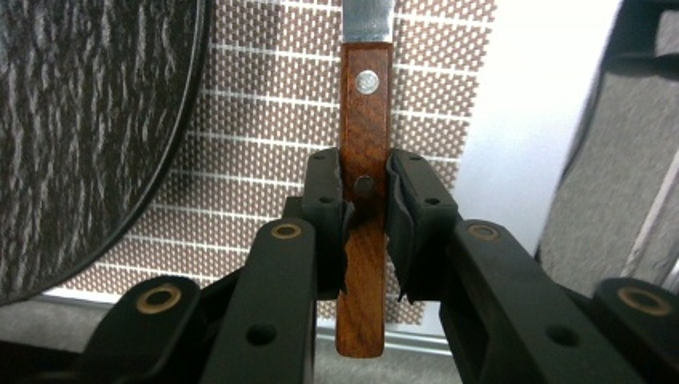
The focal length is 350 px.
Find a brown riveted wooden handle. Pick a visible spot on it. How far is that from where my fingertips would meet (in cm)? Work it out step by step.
Where the fingertips would meet: pixel (370, 198), depth ≈ 11.2 cm
Brown riveted wooden handle: pixel (364, 109), depth ≈ 9.2 cm
Ahead = object depth - fingertip depth = 9.2 - 11.2 = -2.0 cm
Right of the fingertips ≈ -0.3 cm
Down from the fingertips ≈ -2.4 cm
Total distance = √(ahead² + right² + down²) = √((-2.0)² + (-0.3)² + (-2.4)²) = 3.1 cm
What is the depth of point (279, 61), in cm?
9.8
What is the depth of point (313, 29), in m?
0.095
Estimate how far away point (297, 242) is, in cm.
7.1
